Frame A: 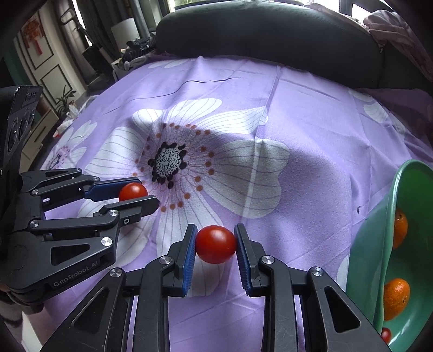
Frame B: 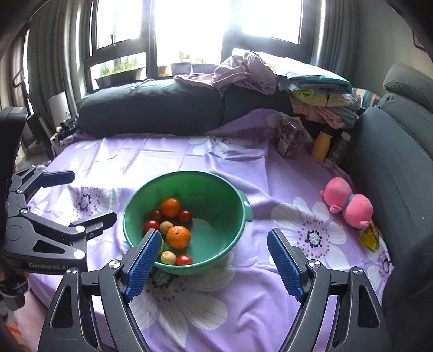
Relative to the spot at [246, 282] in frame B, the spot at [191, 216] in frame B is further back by 7.8 cm.
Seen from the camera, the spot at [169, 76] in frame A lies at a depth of 32.5 cm.
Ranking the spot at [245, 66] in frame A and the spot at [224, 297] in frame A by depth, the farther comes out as the spot at [245, 66] in frame A.
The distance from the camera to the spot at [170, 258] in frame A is 8.0 cm.
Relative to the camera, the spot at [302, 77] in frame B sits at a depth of 42.4 cm.
